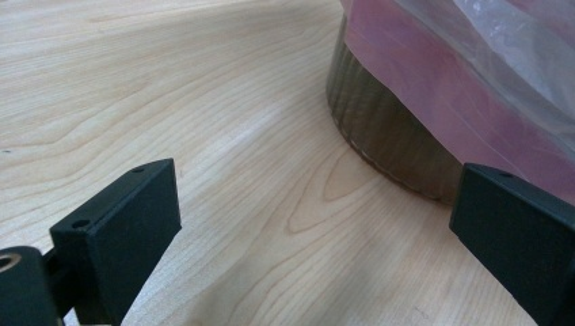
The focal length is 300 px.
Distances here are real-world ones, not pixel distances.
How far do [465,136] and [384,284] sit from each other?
74 millimetres

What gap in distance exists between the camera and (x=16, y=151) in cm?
14.3

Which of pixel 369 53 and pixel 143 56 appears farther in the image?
pixel 143 56

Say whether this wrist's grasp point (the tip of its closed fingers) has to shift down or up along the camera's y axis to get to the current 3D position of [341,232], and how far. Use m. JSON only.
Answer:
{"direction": "down", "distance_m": 0.027}

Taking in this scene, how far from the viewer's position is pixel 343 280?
0.132 metres

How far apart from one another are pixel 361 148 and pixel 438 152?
4.6 centimetres

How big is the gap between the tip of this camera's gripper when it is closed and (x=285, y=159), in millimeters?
60

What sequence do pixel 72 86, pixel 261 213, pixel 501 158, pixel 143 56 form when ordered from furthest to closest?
pixel 143 56
pixel 72 86
pixel 261 213
pixel 501 158

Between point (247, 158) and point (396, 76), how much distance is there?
88 mm

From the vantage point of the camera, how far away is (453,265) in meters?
0.147

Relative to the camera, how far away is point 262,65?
9.01 inches

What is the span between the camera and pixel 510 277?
0.074 m

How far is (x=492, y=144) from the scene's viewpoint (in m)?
0.095

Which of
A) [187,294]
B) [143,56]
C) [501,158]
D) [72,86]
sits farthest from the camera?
[143,56]

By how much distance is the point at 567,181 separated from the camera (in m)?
0.095

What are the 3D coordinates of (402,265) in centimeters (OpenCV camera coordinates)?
(5.5, 4.9, 14.2)

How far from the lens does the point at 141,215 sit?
73 mm

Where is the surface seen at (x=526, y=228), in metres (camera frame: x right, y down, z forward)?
(0.056, 0.015, 0.069)

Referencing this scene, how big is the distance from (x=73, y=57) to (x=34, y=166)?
9.3 centimetres

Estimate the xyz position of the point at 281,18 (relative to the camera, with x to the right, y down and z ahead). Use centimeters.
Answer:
(-0.6, -14.2, 28.7)

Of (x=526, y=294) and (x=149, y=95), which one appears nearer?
(x=526, y=294)

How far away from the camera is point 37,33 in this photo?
0.204 meters

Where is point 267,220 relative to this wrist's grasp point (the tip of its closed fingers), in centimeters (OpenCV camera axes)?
(-1.9, 2.1, 3.1)

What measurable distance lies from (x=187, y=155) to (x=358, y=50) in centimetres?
10.2

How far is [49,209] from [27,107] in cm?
7.2

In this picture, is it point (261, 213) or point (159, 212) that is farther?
point (261, 213)

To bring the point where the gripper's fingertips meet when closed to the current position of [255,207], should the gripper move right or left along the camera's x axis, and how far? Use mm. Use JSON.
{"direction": "left", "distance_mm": 26}
